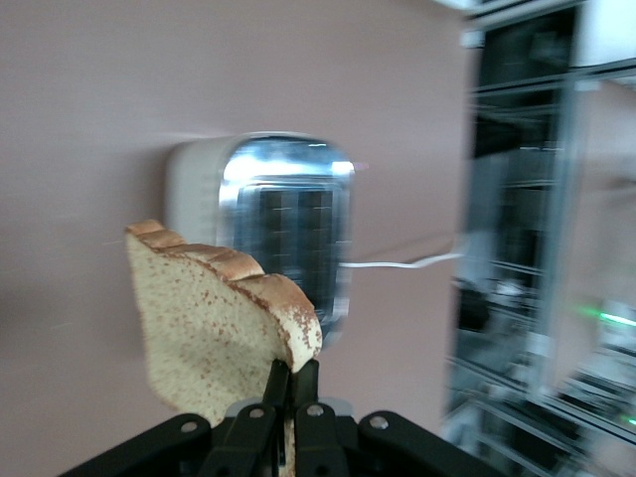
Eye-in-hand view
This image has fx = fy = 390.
What depth would a depth sensor at the camera report for the point at x=79, y=313, in millimetres? Digits only.
Answer: 449
Is the point at x=299, y=117 further away from the camera than the bread at pixel x=214, y=322?
Answer: Yes
The point at x=448, y=43 — depth, in millimetres? Digits only.
Answer: 787
Estimate the camera's range to the point at x=560, y=327. Answer in millimetres. Digits only.
Answer: 1462
Estimate depth: the point at x=405, y=103. Answer in millimetres. Digits only.
Answer: 739
